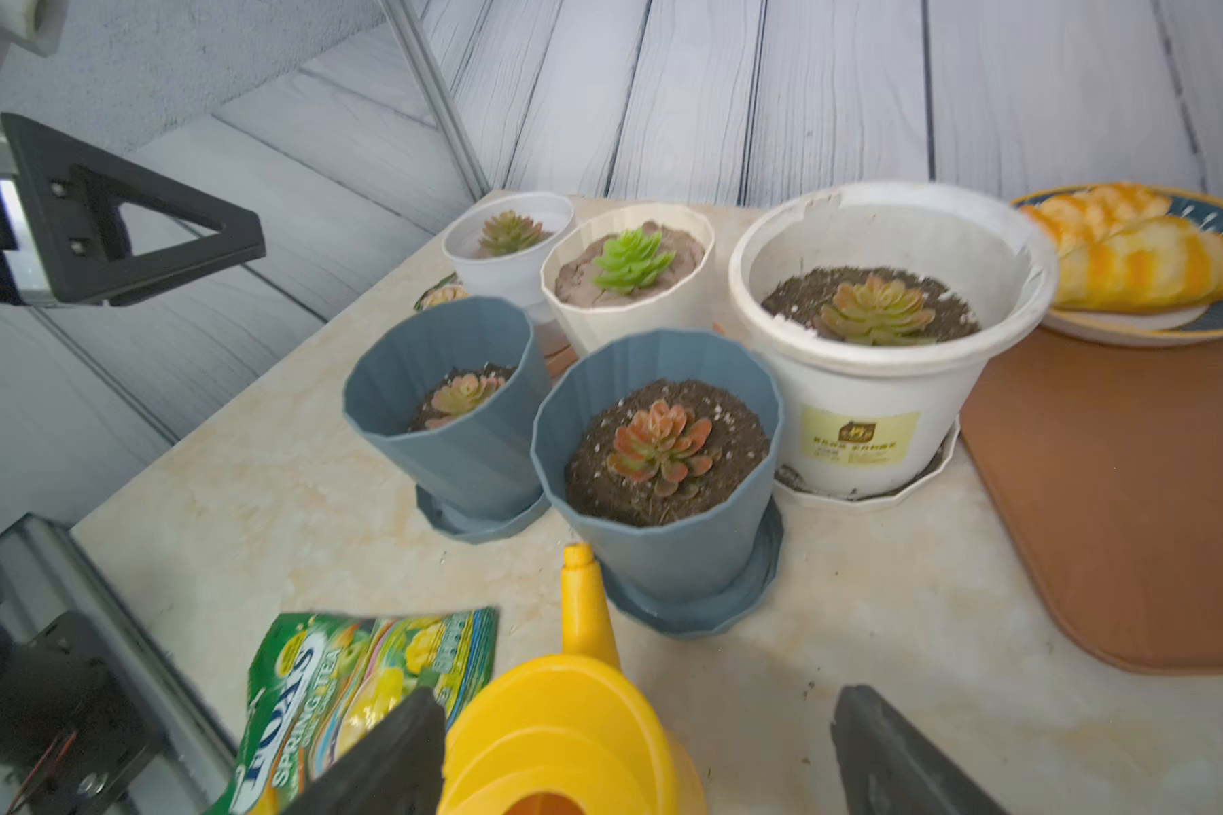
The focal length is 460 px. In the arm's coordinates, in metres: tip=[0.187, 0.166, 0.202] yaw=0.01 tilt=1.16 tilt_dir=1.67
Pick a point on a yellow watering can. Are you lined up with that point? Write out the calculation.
Yellow watering can: at (559, 742)
Where the gripper would land, going straight down: (719, 782)
Error right in the picture ≈ -0.048 m
Error up in the picture ≈ 0.003 m
Picture right, in the arm's axes = (cos(yaw), sin(yaw)) = (cos(0.01), sin(0.01)) = (1.000, 0.010)
Picture up, in the arm's axes = (-sin(yaw), cos(yaw)) = (-0.010, 1.000)
Move = error right · picture right + error up · picture up = -0.048 · (1.000, 0.010) + 0.003 · (-0.010, 1.000) = (-0.048, 0.003) m
Target = tip + move = (0.187, 0.166) + (-0.048, 0.003) = (0.139, 0.169) m
Length of the move = √((-0.048)² + 0.003²) = 0.048 m
Lined up (within 0.02 m)? 0.048 ≥ 0.02, so no
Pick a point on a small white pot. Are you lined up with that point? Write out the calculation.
Small white pot: at (876, 403)
Where the gripper would land, going straight down: (719, 782)
Error right in the picture ≈ 0.106 m
Error up in the picture ≈ 0.147 m
Picture right, in the arm's axes = (cos(yaw), sin(yaw)) = (cos(0.01), sin(0.01)) = (1.000, 0.010)
Picture up, in the arm's axes = (-sin(yaw), cos(yaw)) = (-0.010, 1.000)
Move = error right · picture right + error up · picture up = 0.106 · (1.000, 0.010) + 0.147 · (-0.010, 1.000) = (0.105, 0.148) m
Target = tip + move = (0.187, 0.166) + (0.105, 0.148) = (0.292, 0.314) m
Length of the move = √(0.105² + 0.148²) = 0.181 m
Lined up (within 0.02 m)? 0.181 ≥ 0.02, so no
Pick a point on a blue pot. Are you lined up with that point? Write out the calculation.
Blue pot: at (469, 460)
Where the gripper would land, going straight down: (719, 782)
Error right in the picture ≈ -0.140 m
Error up in the picture ≈ 0.155 m
Picture right, in the arm's axes = (cos(yaw), sin(yaw)) = (cos(0.01), sin(0.01)) = (1.000, 0.010)
Picture up, in the arm's axes = (-sin(yaw), cos(yaw)) = (-0.010, 1.000)
Move = error right · picture right + error up · picture up = -0.140 · (1.000, 0.010) + 0.155 · (-0.010, 1.000) = (-0.142, 0.154) m
Target = tip + move = (0.187, 0.166) + (-0.142, 0.154) = (0.045, 0.320) m
Length of the move = √((-0.142)² + 0.154²) = 0.209 m
Lined up (within 0.02 m)? 0.209 ≥ 0.02, so no
